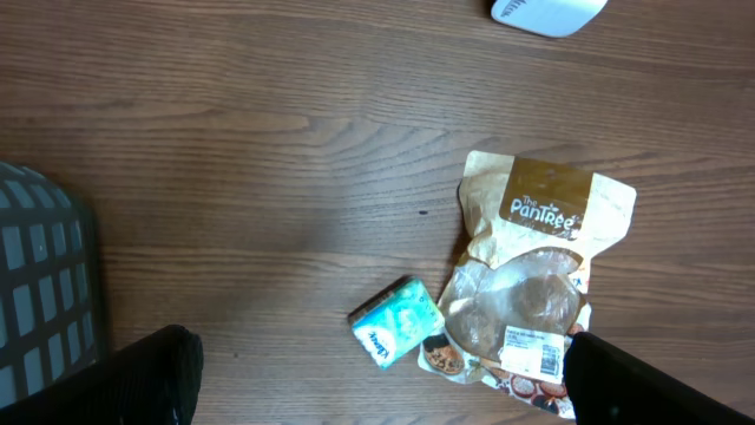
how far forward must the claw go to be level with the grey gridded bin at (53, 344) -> 4.0 inches
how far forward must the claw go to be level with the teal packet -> 7.8 inches
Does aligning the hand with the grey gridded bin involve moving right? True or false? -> False
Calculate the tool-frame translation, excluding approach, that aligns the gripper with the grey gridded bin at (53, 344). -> Left 7.8 inches, down 4.0 inches
